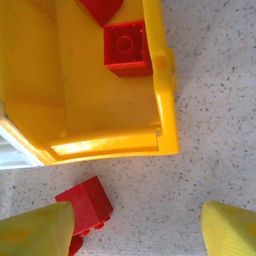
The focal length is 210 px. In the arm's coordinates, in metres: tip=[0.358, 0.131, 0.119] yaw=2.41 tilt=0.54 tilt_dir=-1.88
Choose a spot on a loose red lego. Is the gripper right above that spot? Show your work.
Loose red lego: pixel (86, 205)
Going straight down, the gripper lands at: (164, 173)
Offset right in the picture ≈ -0.064 m
Offset up in the picture ≈ -0.023 m
Picture right, in the arm's axes = (cos(yaw), sin(yaw)) = (cos(2.41), sin(2.41)) = (-0.744, 0.668)
Picture up, in the arm's axes = (-sin(yaw), cos(yaw)) = (-0.668, -0.744)
Move = offset right * picture right + offset up * picture up = -0.064 * (-0.744, 0.668) + (-0.023) * (-0.668, -0.744) = (0.063, -0.026) m
Target = tip + move = (0.358, 0.131) + (0.063, -0.026) = (0.421, 0.105) m
Length of the move = sqrt(0.063^2 + (-0.026)^2) = 0.068 m
Lined up (within 0.02 m)? 0.068 >= 0.02, so no
